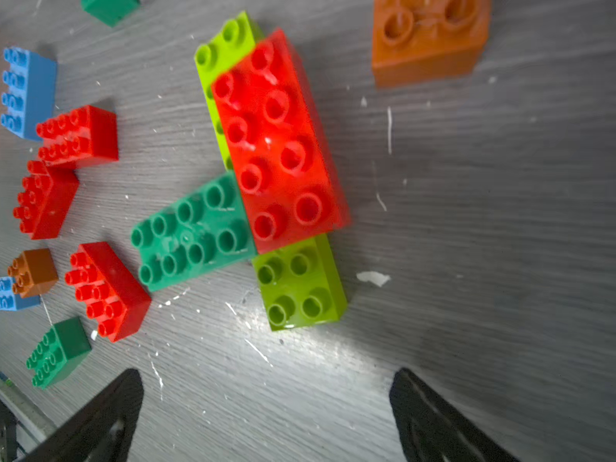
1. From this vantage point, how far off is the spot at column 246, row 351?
Approximately 145 millimetres.
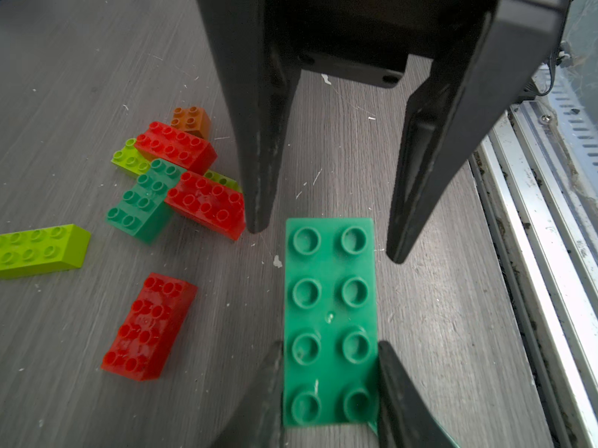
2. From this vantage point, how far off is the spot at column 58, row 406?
Approximately 200 millimetres.
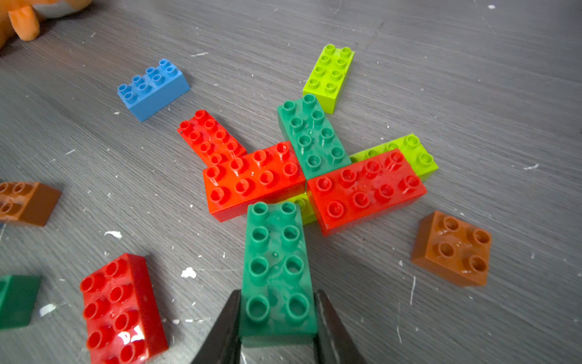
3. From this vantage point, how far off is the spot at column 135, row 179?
Approximately 188 millimetres.
